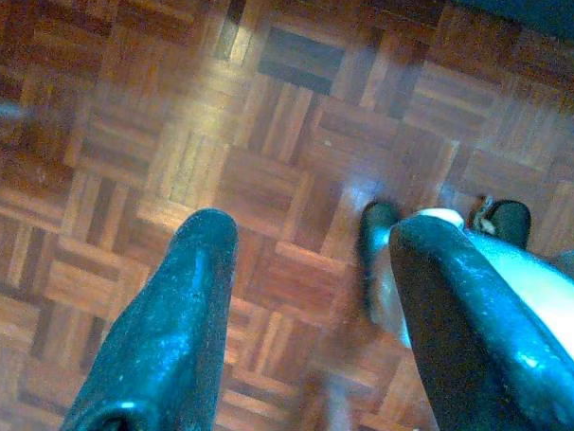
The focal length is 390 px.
How much distance lies between the parquet floor at pixel [264, 154] and the point at [218, 158], point to point? No need to be exact. -> The distance is about 8 cm.
What's the depth of the point at [201, 23] in this frame? No need to be exact. -> The camera is 62 cm from the point at [201, 23].
Based on this photo, what's the distance between the point at [274, 358] and the point at [201, 23]? No need to be exact. -> I get 59 cm.
Work out how far the point at [385, 94] is from the point at [163, 207]. No need to be exact. -> I'd say 42 cm.
